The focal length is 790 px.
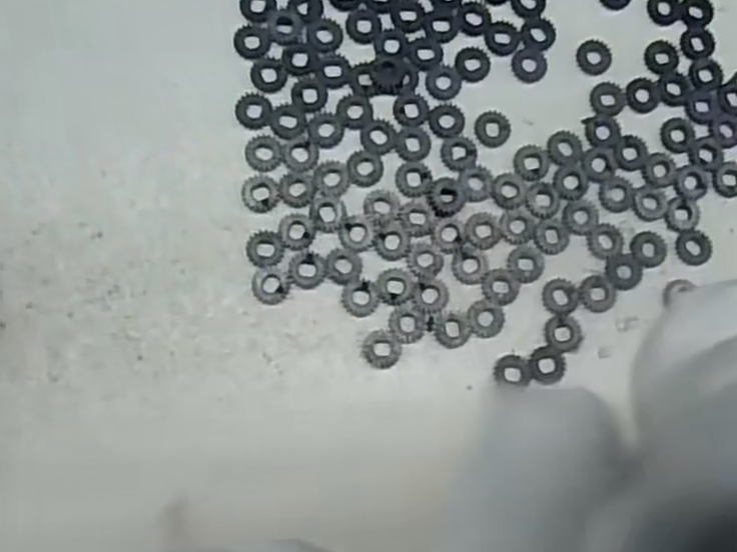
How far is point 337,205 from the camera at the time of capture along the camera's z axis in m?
0.225

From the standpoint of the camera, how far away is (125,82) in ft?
0.739

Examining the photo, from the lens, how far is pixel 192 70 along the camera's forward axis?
228mm

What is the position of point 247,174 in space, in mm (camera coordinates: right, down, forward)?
(-34, -29, 224)

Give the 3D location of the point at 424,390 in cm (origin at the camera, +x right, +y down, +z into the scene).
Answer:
(1.5, 3.2, 21.8)

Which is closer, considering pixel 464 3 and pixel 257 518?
pixel 257 518

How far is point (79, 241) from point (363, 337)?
8.3 centimetres

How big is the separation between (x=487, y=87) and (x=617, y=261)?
0.064 metres

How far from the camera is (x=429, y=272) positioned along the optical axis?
224 mm

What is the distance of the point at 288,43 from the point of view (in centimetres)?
23.0

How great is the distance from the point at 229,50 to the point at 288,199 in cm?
4.7

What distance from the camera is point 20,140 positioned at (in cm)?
21.9

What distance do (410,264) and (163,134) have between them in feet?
0.260

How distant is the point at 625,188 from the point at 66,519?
17.9 cm

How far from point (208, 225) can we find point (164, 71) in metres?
0.047

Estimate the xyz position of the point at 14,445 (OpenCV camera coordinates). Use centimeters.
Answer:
(-9.3, 4.4, 20.6)

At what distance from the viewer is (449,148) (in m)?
0.230

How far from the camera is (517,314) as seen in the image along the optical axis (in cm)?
22.5

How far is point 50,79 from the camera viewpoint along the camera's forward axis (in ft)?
0.731

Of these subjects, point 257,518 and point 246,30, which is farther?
point 246,30

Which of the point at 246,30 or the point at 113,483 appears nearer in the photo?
the point at 113,483
